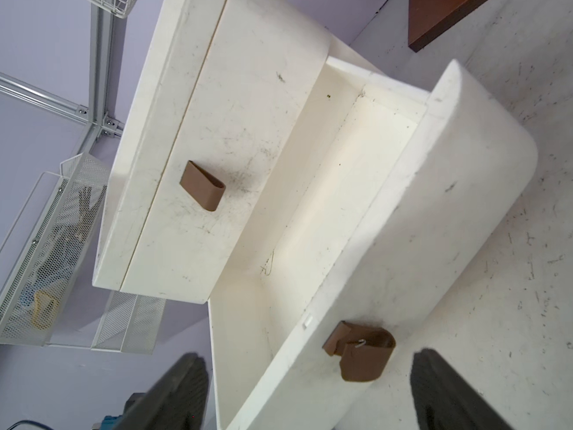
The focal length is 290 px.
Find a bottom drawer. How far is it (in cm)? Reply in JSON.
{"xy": [404, 168], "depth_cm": 13.2}
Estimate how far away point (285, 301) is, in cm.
29.7
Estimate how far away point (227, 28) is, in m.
0.193
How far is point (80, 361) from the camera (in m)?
0.585
